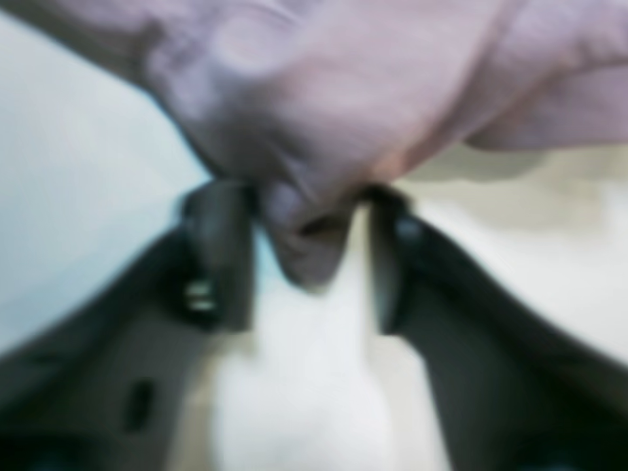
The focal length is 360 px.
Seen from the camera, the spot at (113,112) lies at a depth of 118 millimetres.
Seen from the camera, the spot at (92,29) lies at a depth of 111 millimetres.
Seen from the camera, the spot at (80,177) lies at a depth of 117 millimetres.
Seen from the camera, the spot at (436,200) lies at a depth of 141 millimetres.
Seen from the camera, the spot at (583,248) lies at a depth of 155 millimetres.
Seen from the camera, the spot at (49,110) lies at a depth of 115 millimetres.
